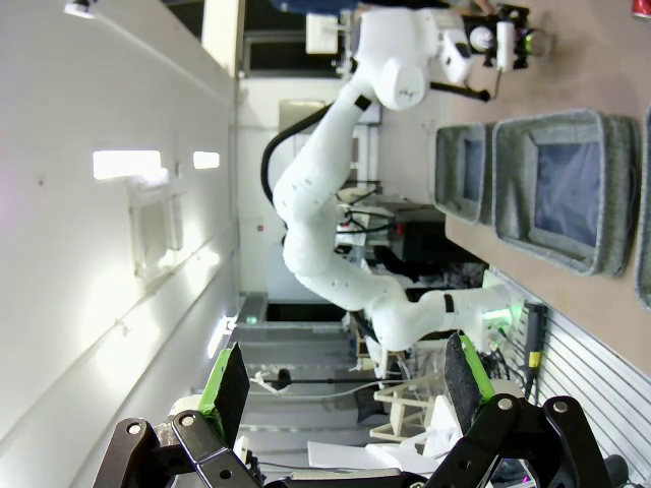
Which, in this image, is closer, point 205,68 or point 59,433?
point 59,433

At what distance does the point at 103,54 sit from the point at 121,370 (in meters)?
2.28

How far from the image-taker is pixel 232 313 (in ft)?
19.03

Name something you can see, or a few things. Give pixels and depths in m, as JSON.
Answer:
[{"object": "baskets", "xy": [609, 193], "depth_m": 0.360}]

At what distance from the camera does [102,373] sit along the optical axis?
2126 mm

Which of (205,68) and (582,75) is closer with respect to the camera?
(582,75)

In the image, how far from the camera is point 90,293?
207.1 centimetres

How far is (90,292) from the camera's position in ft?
6.84

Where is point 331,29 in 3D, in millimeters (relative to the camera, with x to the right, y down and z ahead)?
(144, -3768, 5571)

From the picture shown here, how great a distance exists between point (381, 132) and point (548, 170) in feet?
19.35

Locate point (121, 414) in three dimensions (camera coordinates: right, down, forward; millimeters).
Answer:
(-1469, 1183, 2283)

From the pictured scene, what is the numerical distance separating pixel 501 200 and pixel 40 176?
6.879ft

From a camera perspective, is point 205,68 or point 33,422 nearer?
point 33,422

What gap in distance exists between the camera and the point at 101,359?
213.1cm

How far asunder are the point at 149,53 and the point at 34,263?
223.2cm

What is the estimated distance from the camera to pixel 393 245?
2.21 m

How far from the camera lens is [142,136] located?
2843 mm

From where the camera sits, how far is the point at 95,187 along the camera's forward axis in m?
2.15
